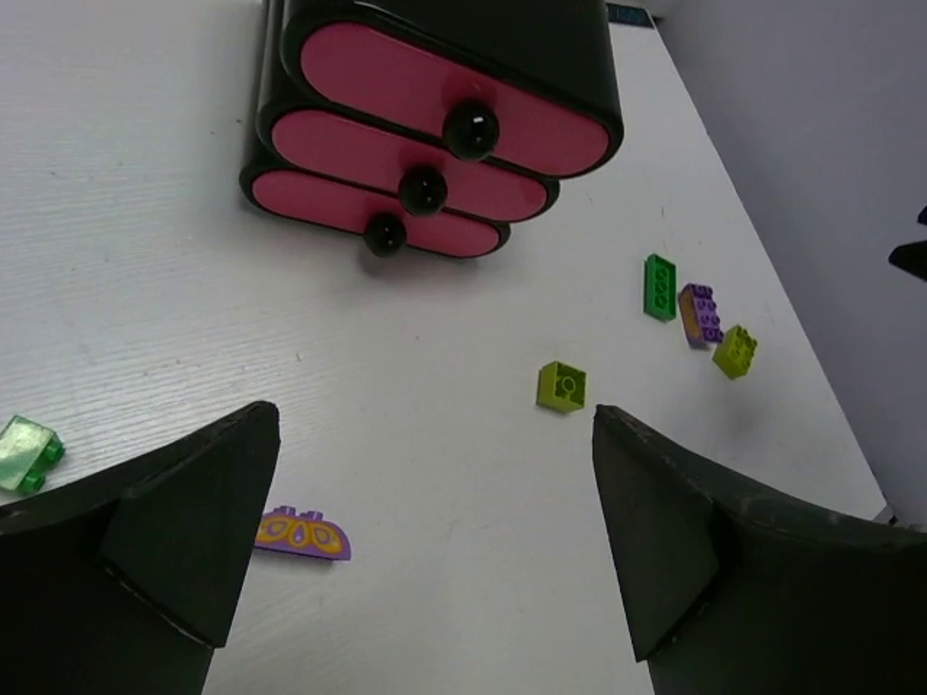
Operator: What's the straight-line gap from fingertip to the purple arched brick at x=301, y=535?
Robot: 19.9 cm
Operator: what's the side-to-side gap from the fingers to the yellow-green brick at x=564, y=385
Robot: right 9.4 cm
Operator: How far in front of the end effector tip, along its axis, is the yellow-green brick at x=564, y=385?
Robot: 19.0 cm
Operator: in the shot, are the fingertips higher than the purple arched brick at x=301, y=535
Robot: yes
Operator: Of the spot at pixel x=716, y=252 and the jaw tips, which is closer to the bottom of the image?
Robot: the jaw tips
